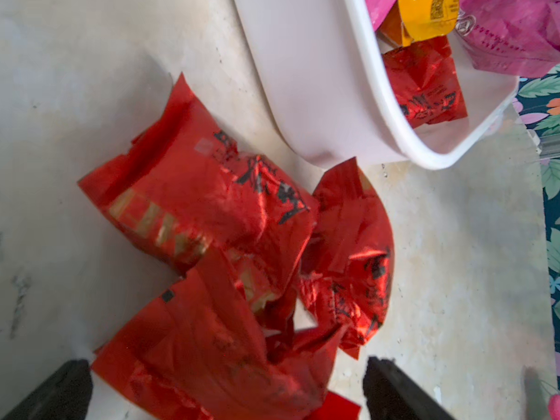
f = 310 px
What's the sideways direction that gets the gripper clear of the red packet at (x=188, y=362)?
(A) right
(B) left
(A) right
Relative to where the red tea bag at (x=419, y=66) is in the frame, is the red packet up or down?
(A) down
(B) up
(A) down
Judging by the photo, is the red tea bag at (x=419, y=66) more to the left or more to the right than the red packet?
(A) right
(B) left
(A) right
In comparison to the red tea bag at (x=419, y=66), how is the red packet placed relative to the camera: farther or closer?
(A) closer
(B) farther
(A) closer
